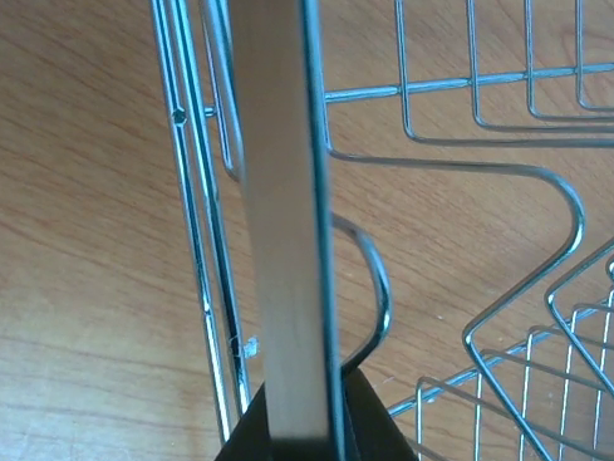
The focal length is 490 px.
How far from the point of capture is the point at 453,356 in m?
0.23

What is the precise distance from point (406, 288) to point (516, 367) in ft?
0.31

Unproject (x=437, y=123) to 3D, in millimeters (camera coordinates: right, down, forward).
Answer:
(52, -42, 193)

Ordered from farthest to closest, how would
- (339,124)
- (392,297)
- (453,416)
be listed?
(453,416), (392,297), (339,124)

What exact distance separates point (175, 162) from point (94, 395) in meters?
0.07

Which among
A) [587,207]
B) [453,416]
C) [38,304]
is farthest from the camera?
[587,207]

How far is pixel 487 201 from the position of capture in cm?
21.7

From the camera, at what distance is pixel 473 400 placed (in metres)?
0.23

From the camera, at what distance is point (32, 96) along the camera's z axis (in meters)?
0.12

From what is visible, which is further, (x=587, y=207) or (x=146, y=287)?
(x=587, y=207)

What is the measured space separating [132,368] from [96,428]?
0.065 ft

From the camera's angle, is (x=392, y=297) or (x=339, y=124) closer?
(x=339, y=124)

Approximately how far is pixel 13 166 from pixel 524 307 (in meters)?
0.23

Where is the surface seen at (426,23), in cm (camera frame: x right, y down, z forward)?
(4.4, -7.7, 18.0)

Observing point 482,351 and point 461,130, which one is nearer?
point 461,130

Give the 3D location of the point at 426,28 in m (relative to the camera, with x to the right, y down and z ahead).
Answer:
(0.045, -0.075, 0.181)

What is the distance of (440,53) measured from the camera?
18.7 cm

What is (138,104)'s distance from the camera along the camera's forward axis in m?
0.13

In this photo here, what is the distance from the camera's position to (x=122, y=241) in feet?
0.46

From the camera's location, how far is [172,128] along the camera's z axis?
13.7 centimetres

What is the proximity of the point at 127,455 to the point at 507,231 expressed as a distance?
7.13 inches

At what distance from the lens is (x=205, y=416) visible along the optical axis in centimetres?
16.4

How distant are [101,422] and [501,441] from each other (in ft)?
0.67
